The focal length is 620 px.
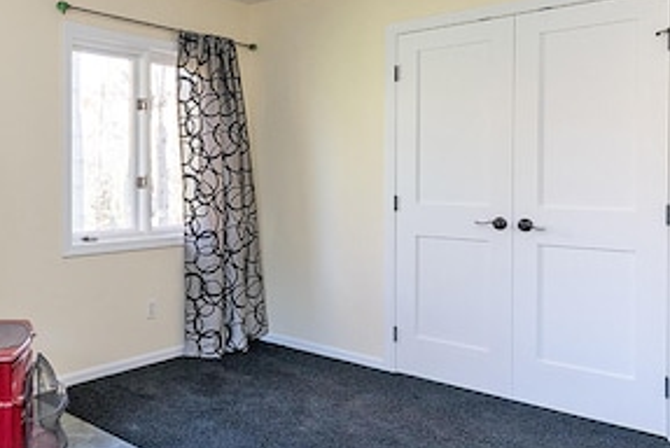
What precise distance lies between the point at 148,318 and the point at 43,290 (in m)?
0.81

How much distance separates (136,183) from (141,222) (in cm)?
26

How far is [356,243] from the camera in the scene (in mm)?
4208

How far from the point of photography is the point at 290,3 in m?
4.32

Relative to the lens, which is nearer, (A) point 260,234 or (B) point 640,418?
(B) point 640,418

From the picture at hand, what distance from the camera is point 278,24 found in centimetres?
439

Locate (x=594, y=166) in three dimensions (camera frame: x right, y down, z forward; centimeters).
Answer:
(123, -30, 344)

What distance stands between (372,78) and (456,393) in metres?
1.94

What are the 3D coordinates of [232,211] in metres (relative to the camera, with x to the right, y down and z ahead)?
(-0.73, -0.09, 4.24)

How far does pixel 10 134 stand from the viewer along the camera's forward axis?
300 centimetres

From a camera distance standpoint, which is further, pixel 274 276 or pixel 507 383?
pixel 274 276

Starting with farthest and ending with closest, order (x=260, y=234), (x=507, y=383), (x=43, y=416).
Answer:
(x=260, y=234) → (x=507, y=383) → (x=43, y=416)

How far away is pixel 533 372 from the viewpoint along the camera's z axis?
12.1ft

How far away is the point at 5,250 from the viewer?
3.03 m

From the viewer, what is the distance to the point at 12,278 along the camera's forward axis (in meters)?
3.07

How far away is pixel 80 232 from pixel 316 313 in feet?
5.67

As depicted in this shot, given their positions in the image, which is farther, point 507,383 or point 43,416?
point 507,383

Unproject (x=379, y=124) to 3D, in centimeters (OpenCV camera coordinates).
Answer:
(24, -63, 405)

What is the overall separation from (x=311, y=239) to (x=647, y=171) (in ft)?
6.46

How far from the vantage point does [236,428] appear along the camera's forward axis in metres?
3.05

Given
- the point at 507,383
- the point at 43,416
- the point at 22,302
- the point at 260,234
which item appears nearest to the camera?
the point at 43,416

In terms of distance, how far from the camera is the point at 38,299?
321 centimetres

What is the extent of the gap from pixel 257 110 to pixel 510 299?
6.94 feet
